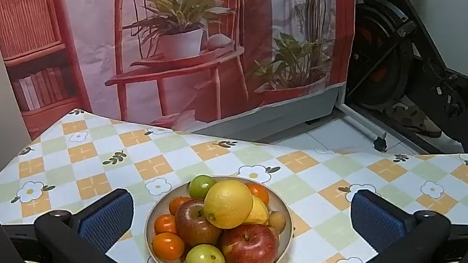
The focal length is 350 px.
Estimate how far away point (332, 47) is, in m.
1.349
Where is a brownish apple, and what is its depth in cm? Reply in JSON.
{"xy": [248, 246], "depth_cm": 37.4}
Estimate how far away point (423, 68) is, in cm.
119.6
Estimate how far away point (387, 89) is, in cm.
140.0
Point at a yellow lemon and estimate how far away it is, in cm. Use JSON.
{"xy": [228, 202], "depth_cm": 38.8}
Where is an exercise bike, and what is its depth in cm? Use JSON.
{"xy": [397, 60], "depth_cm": 130.3}
